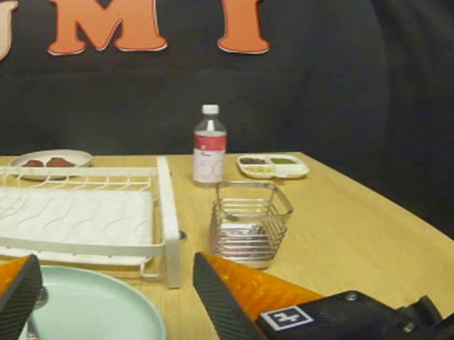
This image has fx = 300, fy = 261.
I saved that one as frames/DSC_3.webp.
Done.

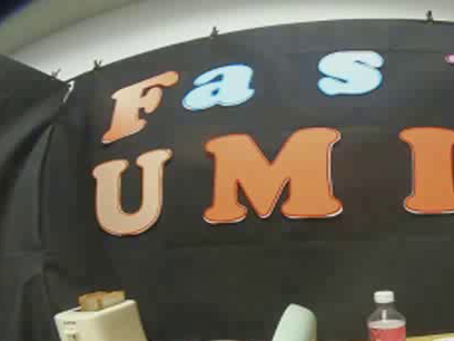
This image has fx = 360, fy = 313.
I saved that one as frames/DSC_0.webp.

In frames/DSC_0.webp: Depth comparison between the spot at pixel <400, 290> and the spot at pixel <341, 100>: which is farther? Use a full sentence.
Comparing how far the spot at pixel <400, 290> and the spot at pixel <341, 100> are from the camera, the farther is the spot at pixel <341, 100>.
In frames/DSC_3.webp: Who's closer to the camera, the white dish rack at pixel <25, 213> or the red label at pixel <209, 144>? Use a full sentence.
Comparing the white dish rack at pixel <25, 213> and the red label at pixel <209, 144>, the smaller distance from the camera belongs to the white dish rack.
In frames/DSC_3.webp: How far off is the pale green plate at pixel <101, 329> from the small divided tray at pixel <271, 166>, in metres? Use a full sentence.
The vector from the small divided tray at pixel <271, 166> to the pale green plate at pixel <101, 329> has a length of 0.558 m.
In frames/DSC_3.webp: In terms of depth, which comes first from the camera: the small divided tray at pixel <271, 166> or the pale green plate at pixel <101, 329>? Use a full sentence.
Looking at the small divided tray at pixel <271, 166> and the pale green plate at pixel <101, 329>, the camera sits closer to the pale green plate.
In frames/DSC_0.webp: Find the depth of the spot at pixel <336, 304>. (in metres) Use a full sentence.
The camera depth at the spot at pixel <336, 304> is 0.766 m.
